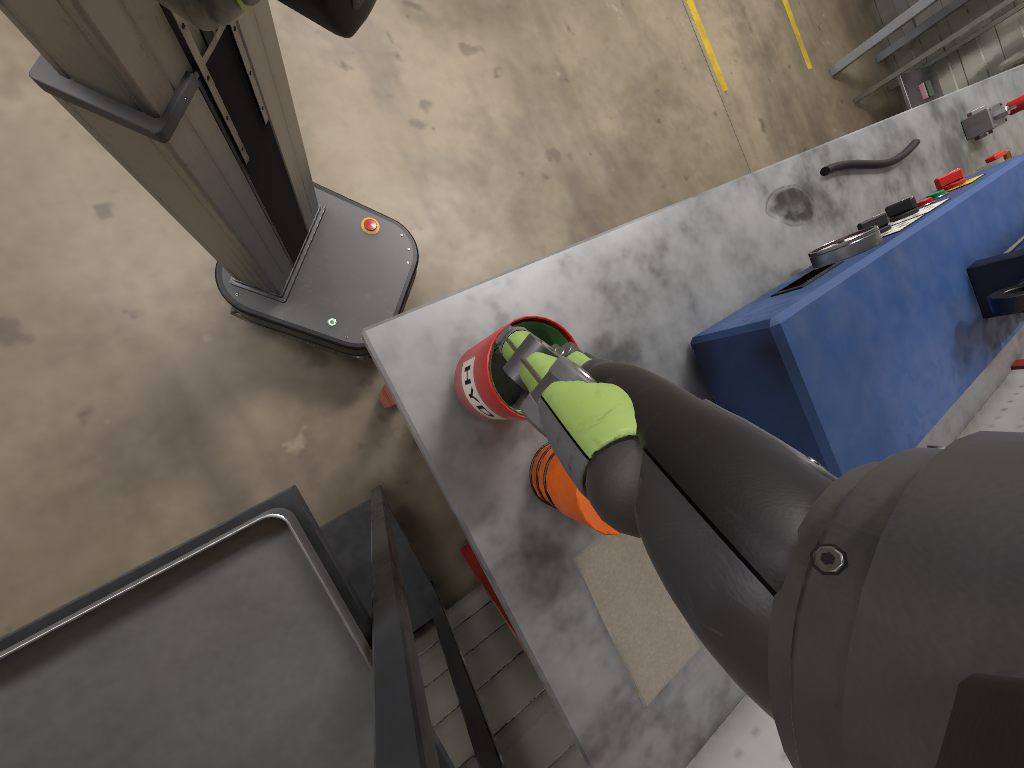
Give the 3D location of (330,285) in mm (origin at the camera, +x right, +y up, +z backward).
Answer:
(-473, 257, -969)

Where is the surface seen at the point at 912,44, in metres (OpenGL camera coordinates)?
(2.640, 2.238, -2.451)

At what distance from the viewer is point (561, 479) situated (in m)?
0.37

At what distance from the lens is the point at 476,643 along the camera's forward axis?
102.2 centimetres

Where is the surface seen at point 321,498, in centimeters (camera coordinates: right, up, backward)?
(-58.3, -35.0, -113.8)

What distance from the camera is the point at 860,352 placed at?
48.1 cm

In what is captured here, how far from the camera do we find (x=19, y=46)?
3.188ft

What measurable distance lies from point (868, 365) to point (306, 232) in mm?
1132

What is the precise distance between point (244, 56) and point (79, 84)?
0.18 meters

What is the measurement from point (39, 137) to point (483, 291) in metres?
1.42

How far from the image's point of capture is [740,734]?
0.49 meters

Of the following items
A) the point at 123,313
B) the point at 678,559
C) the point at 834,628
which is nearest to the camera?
the point at 834,628

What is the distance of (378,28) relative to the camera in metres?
1.31

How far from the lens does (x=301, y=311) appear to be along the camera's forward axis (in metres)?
0.94

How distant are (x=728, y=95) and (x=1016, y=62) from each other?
5.513 feet

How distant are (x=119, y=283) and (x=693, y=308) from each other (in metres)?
1.42

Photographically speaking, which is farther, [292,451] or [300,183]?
[292,451]

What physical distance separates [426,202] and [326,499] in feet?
3.46

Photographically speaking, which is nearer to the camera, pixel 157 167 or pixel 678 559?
pixel 678 559

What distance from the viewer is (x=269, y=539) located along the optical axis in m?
0.41

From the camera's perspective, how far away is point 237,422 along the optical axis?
3.532 ft

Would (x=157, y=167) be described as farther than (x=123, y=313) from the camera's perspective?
No

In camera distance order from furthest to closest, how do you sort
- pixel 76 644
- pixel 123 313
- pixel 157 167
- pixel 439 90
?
pixel 439 90 → pixel 123 313 → pixel 157 167 → pixel 76 644
